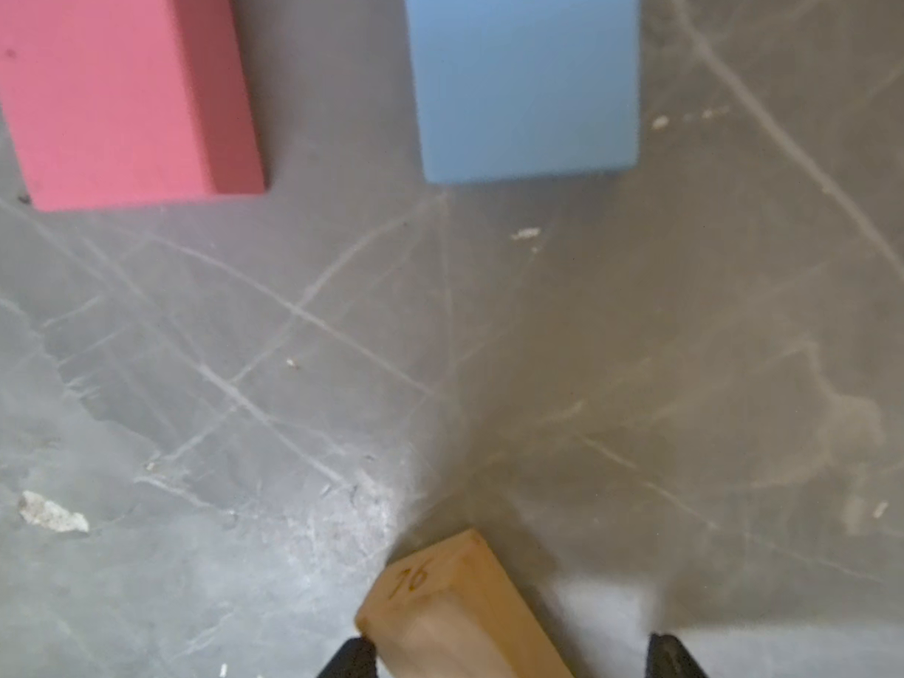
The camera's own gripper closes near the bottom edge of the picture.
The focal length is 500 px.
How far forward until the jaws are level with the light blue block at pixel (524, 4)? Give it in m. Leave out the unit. 0.01
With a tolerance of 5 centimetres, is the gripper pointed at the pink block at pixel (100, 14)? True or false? false
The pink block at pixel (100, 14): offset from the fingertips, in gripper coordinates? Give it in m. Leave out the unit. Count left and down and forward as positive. (0.05, -0.10, 0.02)
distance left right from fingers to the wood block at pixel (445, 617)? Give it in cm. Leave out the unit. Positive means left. 1
